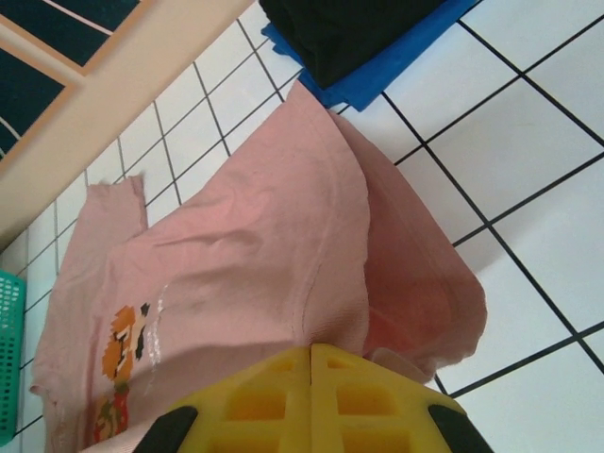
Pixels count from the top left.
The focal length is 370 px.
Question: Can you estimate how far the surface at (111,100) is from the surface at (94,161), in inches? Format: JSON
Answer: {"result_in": 5.3}

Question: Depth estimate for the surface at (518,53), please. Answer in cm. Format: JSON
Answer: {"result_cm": 33.3}

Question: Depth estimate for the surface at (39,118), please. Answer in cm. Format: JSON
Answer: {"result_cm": 60.5}

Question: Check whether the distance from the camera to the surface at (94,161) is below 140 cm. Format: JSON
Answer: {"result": true}

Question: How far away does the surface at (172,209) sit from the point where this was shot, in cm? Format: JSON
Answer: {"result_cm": 52.9}

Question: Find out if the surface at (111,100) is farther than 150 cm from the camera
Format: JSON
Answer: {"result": false}

